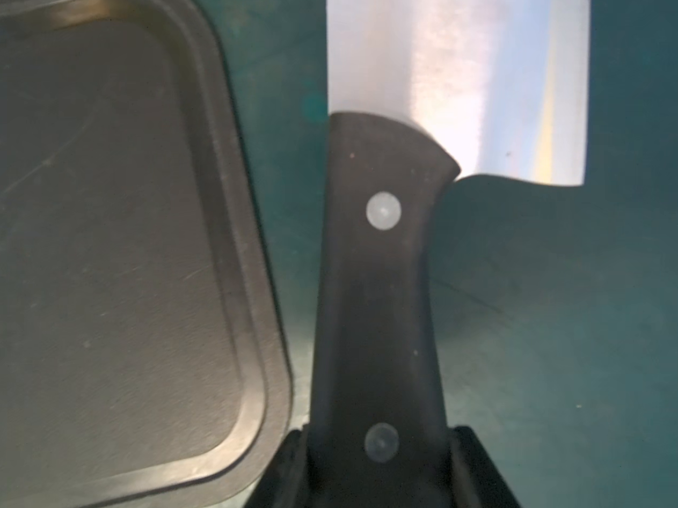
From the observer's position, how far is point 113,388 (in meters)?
0.157

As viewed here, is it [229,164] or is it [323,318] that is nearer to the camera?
[323,318]

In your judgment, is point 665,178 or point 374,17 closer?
point 374,17

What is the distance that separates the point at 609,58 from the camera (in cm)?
14.5

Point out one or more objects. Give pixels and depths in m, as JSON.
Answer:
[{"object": "knife", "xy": [455, 56], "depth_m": 0.095}, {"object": "cutting board", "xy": [36, 251], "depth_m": 0.158}]

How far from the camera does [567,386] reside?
14.8cm

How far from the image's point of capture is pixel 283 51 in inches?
6.00

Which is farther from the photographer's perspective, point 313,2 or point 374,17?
point 313,2

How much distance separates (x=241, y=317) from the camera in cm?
15.4

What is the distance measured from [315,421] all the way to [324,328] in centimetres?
2.0

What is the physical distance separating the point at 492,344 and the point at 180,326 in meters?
0.131

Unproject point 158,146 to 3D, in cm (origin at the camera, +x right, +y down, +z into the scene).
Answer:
(-7.3, -4.1, 15.5)

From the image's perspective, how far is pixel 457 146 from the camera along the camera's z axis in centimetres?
9.6

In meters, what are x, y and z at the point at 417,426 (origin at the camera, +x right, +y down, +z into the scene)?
(0.018, 0.036, 0.079)

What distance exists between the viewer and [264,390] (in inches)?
6.05

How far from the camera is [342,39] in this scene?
0.320 ft

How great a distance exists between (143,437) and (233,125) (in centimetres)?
12.7

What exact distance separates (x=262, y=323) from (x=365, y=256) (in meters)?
0.081
